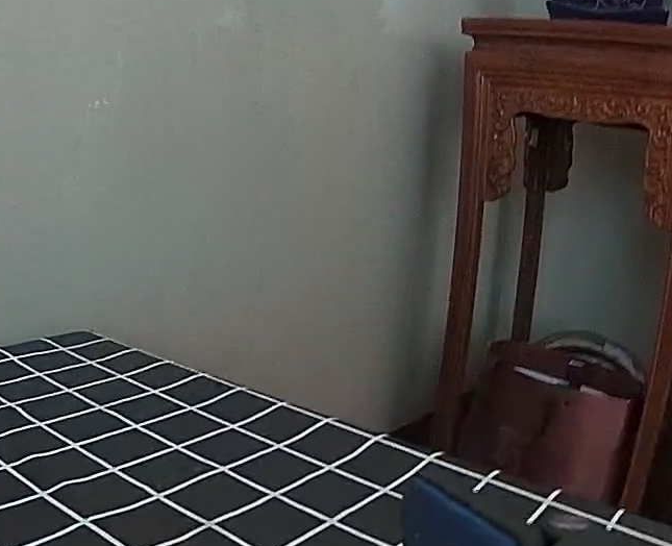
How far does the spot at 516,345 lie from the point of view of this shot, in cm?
104.3cm.
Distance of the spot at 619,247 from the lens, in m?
1.197m.
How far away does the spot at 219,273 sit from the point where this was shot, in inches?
30.2in.
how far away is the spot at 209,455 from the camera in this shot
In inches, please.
16.5in.
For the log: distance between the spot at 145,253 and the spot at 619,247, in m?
0.813m.
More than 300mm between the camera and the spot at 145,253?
Yes.
